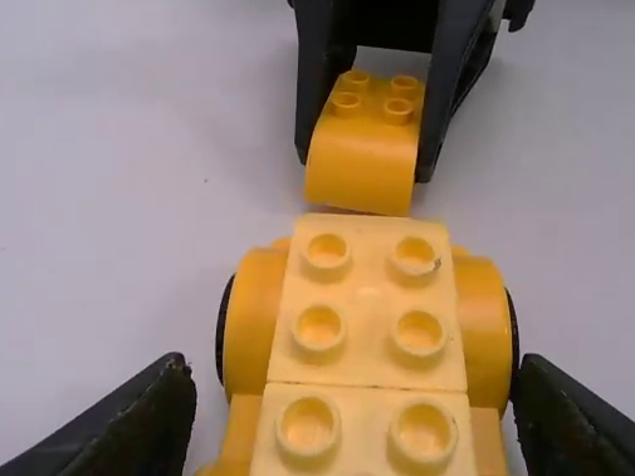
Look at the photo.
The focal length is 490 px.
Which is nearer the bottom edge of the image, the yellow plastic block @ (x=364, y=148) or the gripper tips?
The gripper tips are nearer the bottom of the image than the yellow plastic block @ (x=364, y=148).
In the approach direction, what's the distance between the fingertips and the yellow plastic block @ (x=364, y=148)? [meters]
0.066 meters more.
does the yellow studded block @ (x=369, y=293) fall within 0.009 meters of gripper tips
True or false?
False
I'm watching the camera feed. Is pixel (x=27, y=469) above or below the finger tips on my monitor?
In the frame, pixel (x=27, y=469) is below the finger tips.
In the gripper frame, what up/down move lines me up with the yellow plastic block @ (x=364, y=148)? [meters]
Move the gripper 0.024 meters up.
